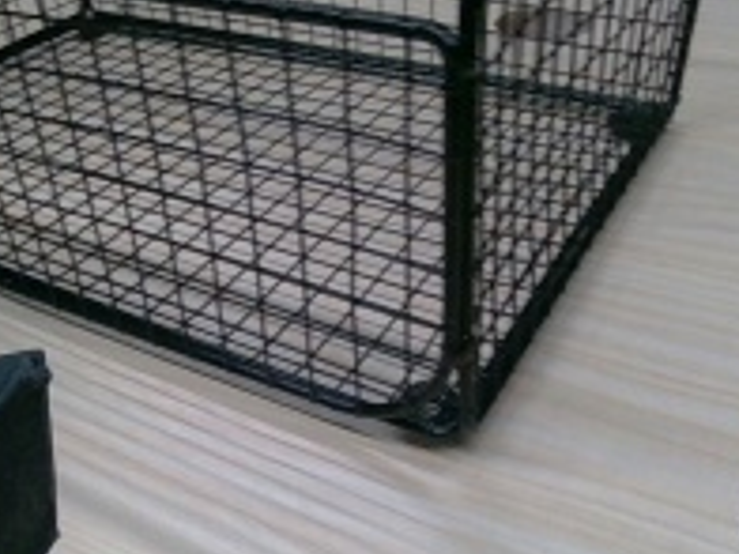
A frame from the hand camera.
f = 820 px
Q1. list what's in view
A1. A black wire mesh basket on a light wood-look surface, plus a dark blocky thing at the lower left edge.

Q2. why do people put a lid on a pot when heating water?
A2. The lid keeps heat and steam in, so the water boils sooner.

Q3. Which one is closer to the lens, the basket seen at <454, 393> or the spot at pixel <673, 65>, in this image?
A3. The basket seen at <454, 393>

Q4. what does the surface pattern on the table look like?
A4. It has pale, streaky lines like light wood grain.

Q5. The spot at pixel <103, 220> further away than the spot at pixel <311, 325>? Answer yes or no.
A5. Yes

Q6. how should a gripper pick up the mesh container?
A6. Grip it by the thick frame rather than the thin mesh, which could bend or snag.

